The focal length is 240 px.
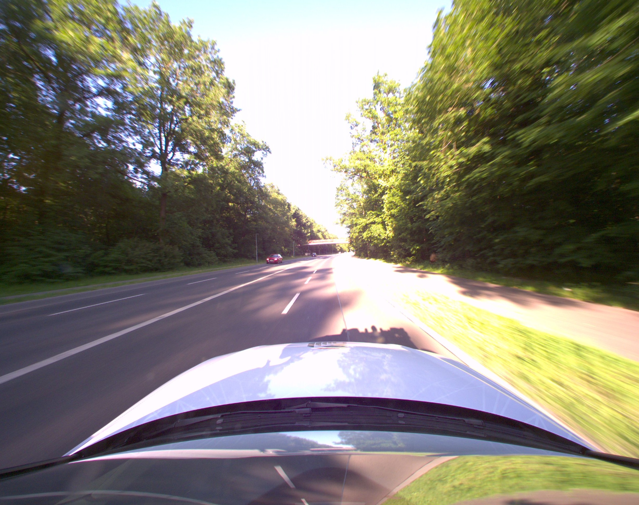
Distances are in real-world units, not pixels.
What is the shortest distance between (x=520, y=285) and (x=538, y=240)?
2456mm

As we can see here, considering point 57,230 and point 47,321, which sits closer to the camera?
point 47,321

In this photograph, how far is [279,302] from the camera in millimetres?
7443

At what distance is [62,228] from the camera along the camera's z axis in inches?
639

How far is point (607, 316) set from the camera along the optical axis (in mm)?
5031

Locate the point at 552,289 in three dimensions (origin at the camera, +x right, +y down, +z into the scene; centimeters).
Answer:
(749, 124, 785)

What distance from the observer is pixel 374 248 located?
45555 mm

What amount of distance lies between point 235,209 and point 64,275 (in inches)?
1419

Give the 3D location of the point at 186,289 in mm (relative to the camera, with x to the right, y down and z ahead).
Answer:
(-5880, 1620, 10231)

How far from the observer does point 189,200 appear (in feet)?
78.5

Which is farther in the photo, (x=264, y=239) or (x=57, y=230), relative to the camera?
(x=264, y=239)

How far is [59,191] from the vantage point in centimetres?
1580

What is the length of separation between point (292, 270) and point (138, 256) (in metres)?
12.4

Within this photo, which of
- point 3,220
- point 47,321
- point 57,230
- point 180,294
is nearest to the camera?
point 47,321

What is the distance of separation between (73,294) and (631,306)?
1756 cm

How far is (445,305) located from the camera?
6309 millimetres

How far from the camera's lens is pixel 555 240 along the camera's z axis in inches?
386

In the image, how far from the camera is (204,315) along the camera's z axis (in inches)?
234

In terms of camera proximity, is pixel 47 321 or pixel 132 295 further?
pixel 132 295

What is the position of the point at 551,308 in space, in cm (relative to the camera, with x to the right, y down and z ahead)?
(565, 140, 593)

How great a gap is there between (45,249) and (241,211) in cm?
3823

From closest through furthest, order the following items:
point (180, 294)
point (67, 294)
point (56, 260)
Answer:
point (180, 294) < point (67, 294) < point (56, 260)

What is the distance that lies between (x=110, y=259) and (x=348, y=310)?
19.2 meters
